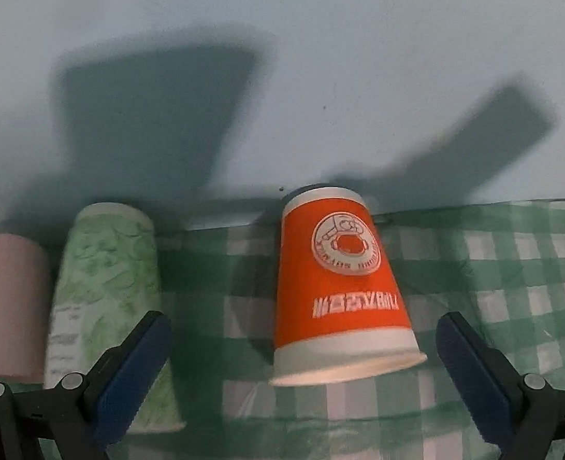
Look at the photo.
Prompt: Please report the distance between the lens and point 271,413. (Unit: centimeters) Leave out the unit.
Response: 18.3

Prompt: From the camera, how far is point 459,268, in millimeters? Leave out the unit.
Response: 235

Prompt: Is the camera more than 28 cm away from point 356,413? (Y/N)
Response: N.

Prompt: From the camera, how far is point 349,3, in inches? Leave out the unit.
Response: 3.4

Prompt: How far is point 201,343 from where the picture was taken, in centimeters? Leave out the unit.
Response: 19.9

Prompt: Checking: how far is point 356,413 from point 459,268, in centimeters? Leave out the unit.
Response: 14.3

